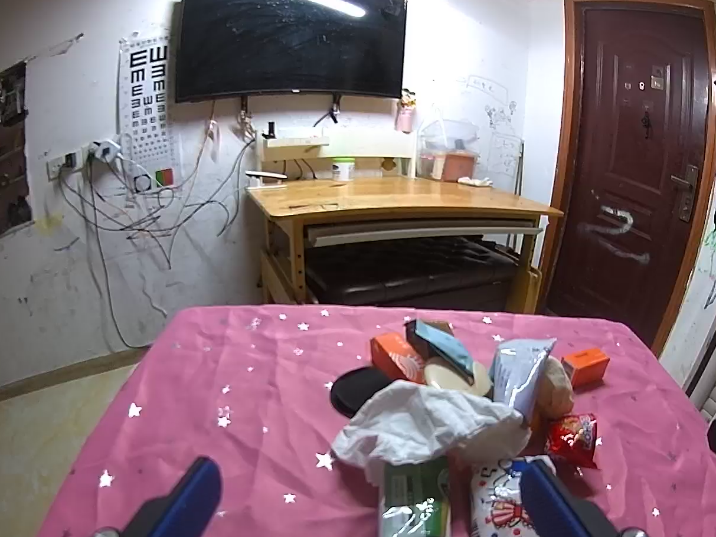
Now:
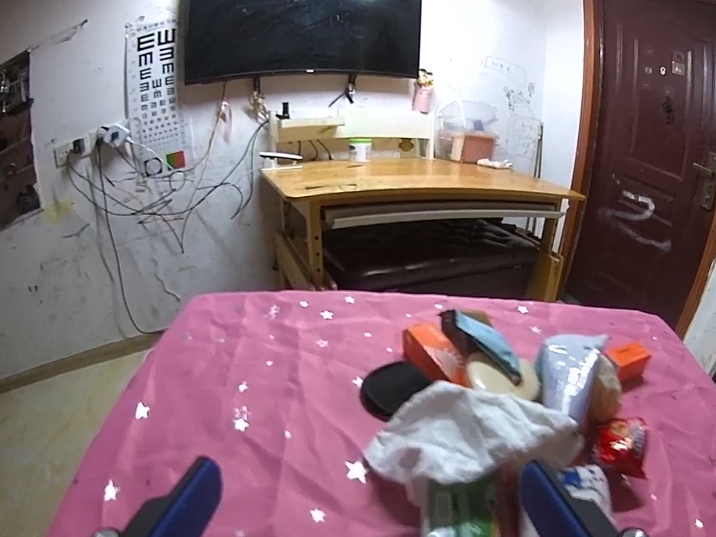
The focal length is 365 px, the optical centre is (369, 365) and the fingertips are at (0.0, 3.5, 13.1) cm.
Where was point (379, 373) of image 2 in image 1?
[347, 377]
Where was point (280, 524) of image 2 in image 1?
[256, 505]
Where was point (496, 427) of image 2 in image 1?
[444, 417]
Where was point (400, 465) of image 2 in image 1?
[360, 451]
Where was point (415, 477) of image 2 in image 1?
[371, 460]
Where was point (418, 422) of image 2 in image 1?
[378, 416]
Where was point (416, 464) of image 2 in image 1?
[373, 449]
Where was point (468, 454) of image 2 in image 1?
[420, 441]
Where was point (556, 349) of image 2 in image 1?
[508, 352]
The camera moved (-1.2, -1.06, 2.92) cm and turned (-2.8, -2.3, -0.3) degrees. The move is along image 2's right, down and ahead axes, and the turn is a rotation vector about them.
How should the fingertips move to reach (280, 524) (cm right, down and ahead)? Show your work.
Same point in image 1: (256, 505)
Lens distortion: significant, but it mostly cancels in the depth
With the camera's turn undone = (256, 505) rotated by (2.8, 2.3, 0.3) degrees = (273, 483)
Shift in y = 483 − 524 = -41 px
Pixels from centre = 483 − 365 = 118 px
Depth = (focal length × move down − pixels from centre × move ahead) ÷ shift = (365 × (-1.06) − 118 × 2.92) ÷ (-41) = (-386.9 − 344.56) ÷ (-41) = -731.46 ÷ (-41) = 17.8 cm
Right of the camera ≈ -4.8 cm
Down from the camera ≈ 8.6 cm
Offset = (right, down, depth) − fingertips = (-4.8, 8.6, 17.8) − (0.0, 3.5, 13.1) = (-4.8, 5.1, 4.7) cm
Between the fingers? no
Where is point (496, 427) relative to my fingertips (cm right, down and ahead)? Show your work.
Same point in image 1: (444, 417)
Lens distortion: too large to triangulate
Depth by eye ≈ 16.7 cm
Right of the camera ≈ 6.1 cm
Down from the camera ≈ 3.0 cm
Offset = (right, down, depth) − fingertips = (6.1, 3.0, 16.7) − (0.0, 3.5, 13.1) = (6.1, -0.5, 3.6) cm
Between the fingers? no
